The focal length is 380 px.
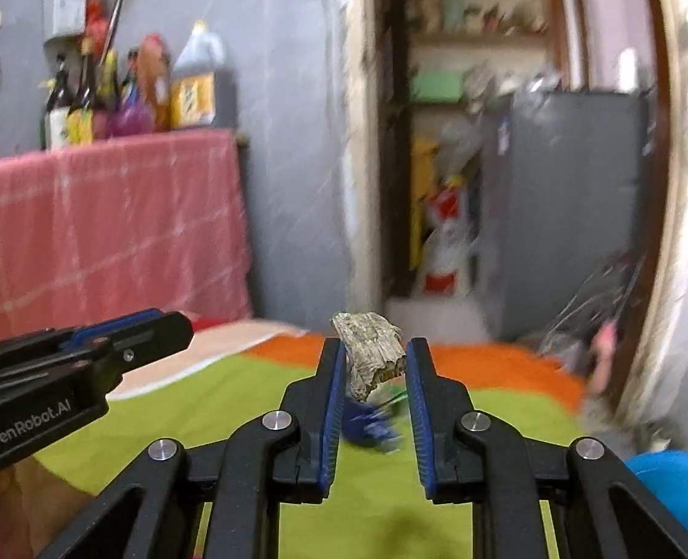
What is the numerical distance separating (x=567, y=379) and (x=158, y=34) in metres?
1.041

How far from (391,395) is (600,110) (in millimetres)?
1038

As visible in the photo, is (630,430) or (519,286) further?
(519,286)

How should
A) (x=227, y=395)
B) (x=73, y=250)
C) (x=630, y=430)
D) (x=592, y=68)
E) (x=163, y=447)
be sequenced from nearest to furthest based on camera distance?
(x=163, y=447) < (x=227, y=395) < (x=73, y=250) < (x=630, y=430) < (x=592, y=68)

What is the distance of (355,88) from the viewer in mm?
651

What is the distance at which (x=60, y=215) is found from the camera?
331mm

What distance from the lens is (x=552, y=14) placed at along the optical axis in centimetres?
134.0

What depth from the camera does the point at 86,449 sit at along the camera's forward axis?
0.235m

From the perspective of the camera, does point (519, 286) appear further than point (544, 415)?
Yes

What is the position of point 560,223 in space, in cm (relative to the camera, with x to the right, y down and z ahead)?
(63.3, -15.5, 96.2)

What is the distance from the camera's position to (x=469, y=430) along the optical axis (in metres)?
0.074

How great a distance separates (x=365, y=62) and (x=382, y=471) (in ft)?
2.237

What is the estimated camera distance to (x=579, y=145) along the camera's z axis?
0.868 m

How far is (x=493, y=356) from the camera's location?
1.176 ft

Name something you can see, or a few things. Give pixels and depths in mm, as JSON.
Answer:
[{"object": "grey-brown bark-like scrap", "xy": [369, 349], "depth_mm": 124}]

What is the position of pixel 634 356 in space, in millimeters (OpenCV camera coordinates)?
(725, 212, 729)

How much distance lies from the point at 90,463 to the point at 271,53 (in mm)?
739

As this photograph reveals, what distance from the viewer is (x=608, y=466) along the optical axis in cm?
5.5
